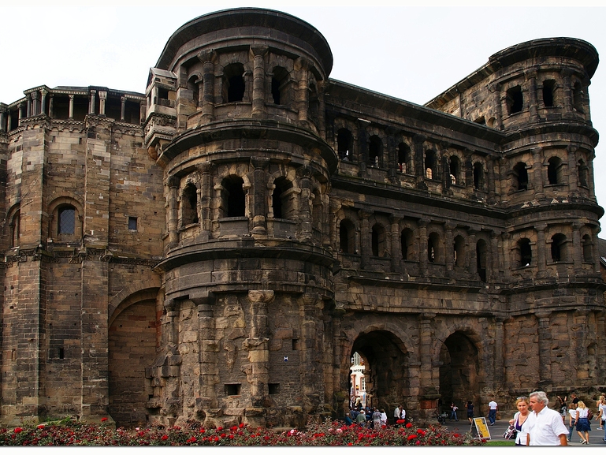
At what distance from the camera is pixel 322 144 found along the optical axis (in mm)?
23894

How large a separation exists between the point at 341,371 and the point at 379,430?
6872 mm

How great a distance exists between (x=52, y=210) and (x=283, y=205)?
28.0ft

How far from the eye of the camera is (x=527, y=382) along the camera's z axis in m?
30.1

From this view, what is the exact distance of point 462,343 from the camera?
30670 mm

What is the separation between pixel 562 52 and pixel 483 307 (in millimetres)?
12564

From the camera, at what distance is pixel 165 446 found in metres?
17.3

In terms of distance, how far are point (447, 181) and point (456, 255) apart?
3521 mm

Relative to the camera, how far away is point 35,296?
23.5 m

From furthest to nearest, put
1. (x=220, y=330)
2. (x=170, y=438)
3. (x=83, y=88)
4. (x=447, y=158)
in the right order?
(x=447, y=158) > (x=83, y=88) > (x=220, y=330) > (x=170, y=438)

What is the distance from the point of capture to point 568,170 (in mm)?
31471

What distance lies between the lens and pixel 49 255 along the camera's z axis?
950 inches

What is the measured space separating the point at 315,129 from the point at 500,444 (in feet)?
40.2

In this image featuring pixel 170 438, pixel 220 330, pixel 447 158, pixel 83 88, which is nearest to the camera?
pixel 170 438

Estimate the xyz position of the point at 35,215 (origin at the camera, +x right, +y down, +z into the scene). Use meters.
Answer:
(-9.54, -0.42, 24.41)

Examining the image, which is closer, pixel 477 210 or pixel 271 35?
pixel 271 35

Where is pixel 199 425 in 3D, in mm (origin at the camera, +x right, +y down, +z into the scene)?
(-3183, 6098, 21097)

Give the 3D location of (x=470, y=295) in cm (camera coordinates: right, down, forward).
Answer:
(738, 298, 3016)

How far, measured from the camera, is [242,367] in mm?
21461

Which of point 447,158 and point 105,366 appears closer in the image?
point 105,366

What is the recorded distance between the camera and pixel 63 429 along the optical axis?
19239mm

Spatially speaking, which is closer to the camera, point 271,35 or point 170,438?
point 170,438

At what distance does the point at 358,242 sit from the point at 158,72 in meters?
10.0
